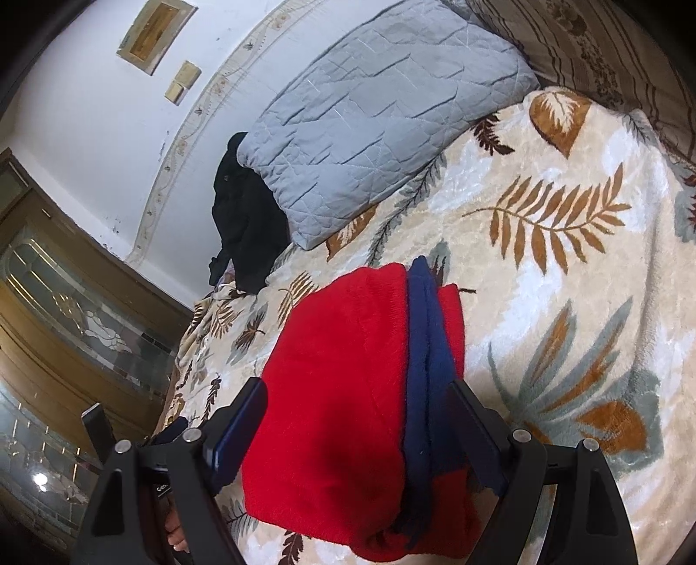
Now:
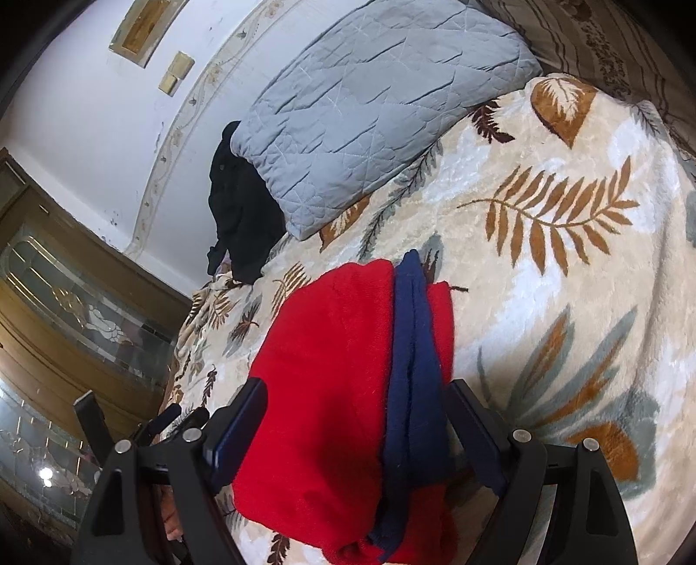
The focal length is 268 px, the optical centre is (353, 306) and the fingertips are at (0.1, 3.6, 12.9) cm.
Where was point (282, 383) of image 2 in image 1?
[296, 384]
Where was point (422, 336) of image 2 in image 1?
[436, 333]
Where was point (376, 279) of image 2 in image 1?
[390, 281]
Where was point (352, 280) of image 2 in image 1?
[366, 283]
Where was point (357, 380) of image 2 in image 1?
[376, 374]
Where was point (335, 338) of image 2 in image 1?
[351, 338]
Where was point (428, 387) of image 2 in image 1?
[444, 380]
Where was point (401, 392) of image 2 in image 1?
[419, 384]
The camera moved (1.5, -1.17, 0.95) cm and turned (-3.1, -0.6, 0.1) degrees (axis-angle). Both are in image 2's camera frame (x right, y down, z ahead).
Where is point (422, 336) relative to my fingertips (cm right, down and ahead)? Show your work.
In image 1: (436, 333)
Lens distortion: small
With the camera's turn undone = (436, 333) rotated by (3.1, 0.6, -0.1) degrees = (439, 318)
Disparity in y = 318 − 336 = -18 px
Pixels from centre = 318 − 306 = 12 px
Depth = (focal length × move down − pixels from centre × move ahead) / disparity = (268 × (-1.17) − 12 × 0.95) / (-18) = (-313.56 − 11.4) / (-18) = -324.96 / (-18) = 18.1 cm
Right of the camera ≈ 4.8 cm
Down from the camera ≈ 2.1 cm
Offset = (right, down, depth) − fingertips = (4.8, 2.1, 18.1) − (0.1, 3.6, 12.9) = (4.7, -1.5, 5.2) cm
Between the fingers? no
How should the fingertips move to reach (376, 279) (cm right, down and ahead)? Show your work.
In image 1: (390, 281)
Lens distortion: small
With the camera's turn undone = (390, 281) rotated by (3.1, 0.6, -0.1) degrees = (393, 266)
Disparity in x = 393 − 376 = 17 px
Pixels from centre = 393 − 353 = 40 px
Depth = (focal length × move right − pixels from centre × move ahead) / disparity = (268 × 1.5 − 40 × 0.95) / 17 = (402 − 38) / 17 = 364 / 17 = 21.4 cm
Right of the camera = (x − centre x) × depth / focal length = (376 − 353) × 21.4 / 268 = 1.8 cm
Down from the camera = (y − centre y) × depth / focal length = (279 − 306) × 21.4 / 268 = -2.2 cm
Offset = (right, down, depth) − fingertips = (1.8, -2.2, 21.4) − (0.1, 3.6, 12.9) = (1.7, -5.8, 8.5) cm
Between the fingers? no
